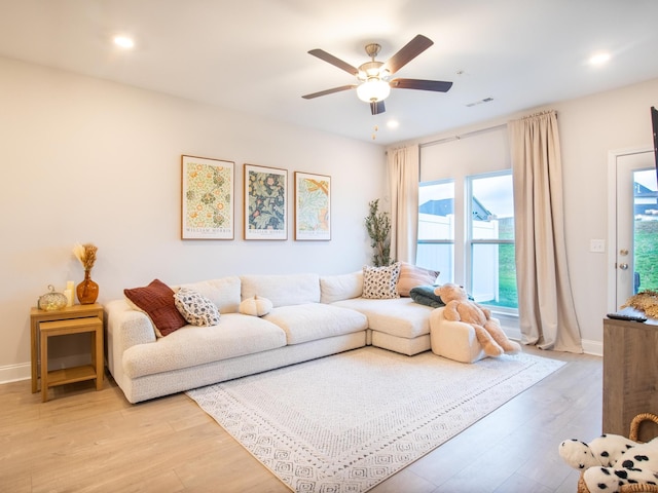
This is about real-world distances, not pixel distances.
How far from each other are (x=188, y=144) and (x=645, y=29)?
3994 millimetres

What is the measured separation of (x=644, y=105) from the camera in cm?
350

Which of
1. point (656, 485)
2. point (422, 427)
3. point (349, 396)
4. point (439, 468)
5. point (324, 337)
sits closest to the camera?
point (656, 485)

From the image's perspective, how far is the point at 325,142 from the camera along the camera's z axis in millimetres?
5082

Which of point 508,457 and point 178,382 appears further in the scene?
point 178,382

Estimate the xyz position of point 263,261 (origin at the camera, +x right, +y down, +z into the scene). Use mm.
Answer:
(-802, 183, 4500)

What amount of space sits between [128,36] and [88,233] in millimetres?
1732

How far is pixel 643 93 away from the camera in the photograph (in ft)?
11.5

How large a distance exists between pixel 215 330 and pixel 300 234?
2047 millimetres

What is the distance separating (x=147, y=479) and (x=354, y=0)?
292cm

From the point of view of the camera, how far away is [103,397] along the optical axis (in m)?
2.73

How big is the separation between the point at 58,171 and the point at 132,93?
1.00 m

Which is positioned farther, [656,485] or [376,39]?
[376,39]

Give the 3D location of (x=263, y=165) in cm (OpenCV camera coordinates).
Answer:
(-79, -98, 446)

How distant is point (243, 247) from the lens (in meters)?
4.32

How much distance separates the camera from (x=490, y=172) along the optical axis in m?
4.64

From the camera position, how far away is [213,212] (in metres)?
4.05

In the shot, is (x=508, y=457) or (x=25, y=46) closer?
(x=508, y=457)

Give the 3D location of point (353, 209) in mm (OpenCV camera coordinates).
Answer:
(361, -560, 5469)

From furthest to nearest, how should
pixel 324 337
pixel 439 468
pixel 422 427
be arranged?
pixel 324 337 → pixel 422 427 → pixel 439 468

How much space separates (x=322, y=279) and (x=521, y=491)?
3161 mm

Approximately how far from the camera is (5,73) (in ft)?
9.84

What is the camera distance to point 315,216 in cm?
497
